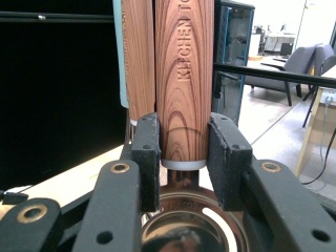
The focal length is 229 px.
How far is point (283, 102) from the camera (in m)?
3.13
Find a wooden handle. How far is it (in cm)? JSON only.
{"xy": [185, 79], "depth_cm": 8.9}
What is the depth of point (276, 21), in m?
4.03
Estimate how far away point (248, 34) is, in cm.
182.2
